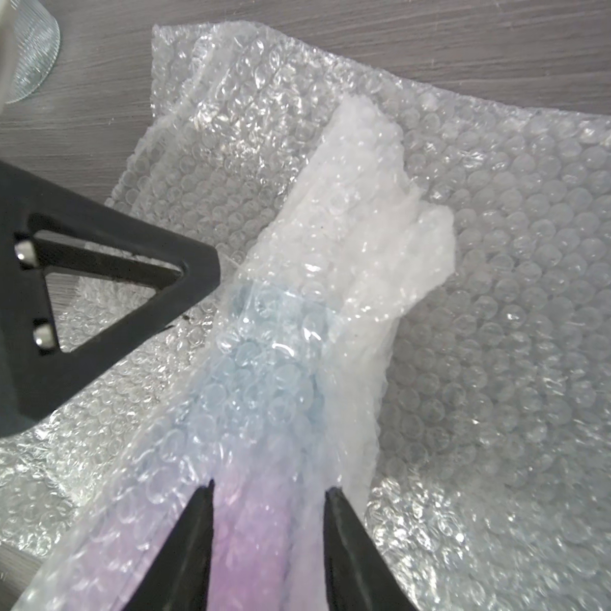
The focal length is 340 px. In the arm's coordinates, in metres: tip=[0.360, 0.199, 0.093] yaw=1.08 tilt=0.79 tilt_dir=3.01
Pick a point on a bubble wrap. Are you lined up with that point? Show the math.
Bubble wrap: pixel (578, 469)
Where the gripper would land if lowered vertically: (329, 463)
Gap right in the picture ≈ 0.098 m
Gap up in the picture ≈ 0.004 m
Picture right, in the arm's axes = (cos(yaw), sin(yaw)) = (cos(1.08), sin(1.08)) = (0.471, 0.882)
Picture up, in the arm's axes = (-sin(yaw), cos(yaw)) = (-0.882, 0.471)
Move = gap right · picture right + gap up · picture up = 0.098 · (0.471, 0.882) + 0.004 · (-0.882, 0.471) = (0.043, 0.088) m
Goal = tip + move = (0.360, 0.199) + (0.043, 0.088) = (0.403, 0.287) m
Distance to move = √(0.043² + 0.088²) = 0.098 m
Lined up (within 0.02 m)? 0.098 ≥ 0.02, so no
